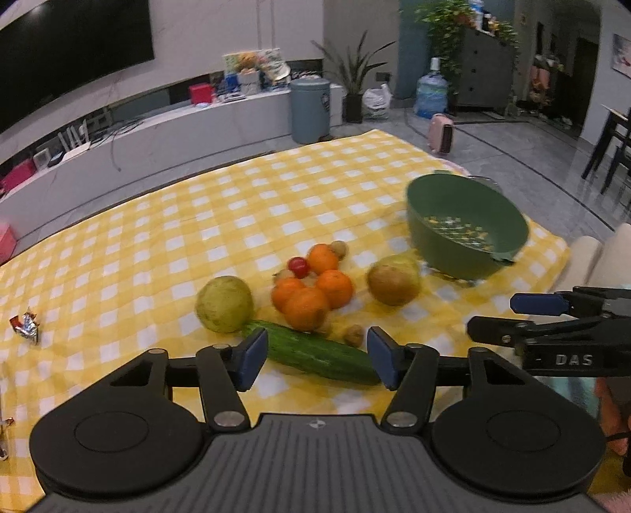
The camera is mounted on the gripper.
<question>i need the depth for the point at [477, 62]
Use a full sentence.</question>
<answer>The z-distance from the camera to the point at [477, 62] is 6.9 ft.</answer>
<question>Can you tell how far the point at [438, 227] is from the camera? Use a full sentence.</question>
<answer>The point at [438, 227] is at a depth of 1.5 ft.</answer>
<question>From the camera's viewpoint, is the point at [360, 112] closer in than the point at [500, 264]?</question>
<answer>No.</answer>
<question>How far away does the point at [214, 145] sit from the point where this was shot? Use a full sentence.</question>
<answer>The point at [214, 145] lies at roughly 5.5 ft from the camera.</answer>
<question>Which sits closer to the camera, the point at [335, 358] or the point at [120, 193], in this frame? Use a full sentence.</question>
<answer>Comparing how far the point at [335, 358] and the point at [120, 193] are from the camera, the nearer is the point at [335, 358].</answer>
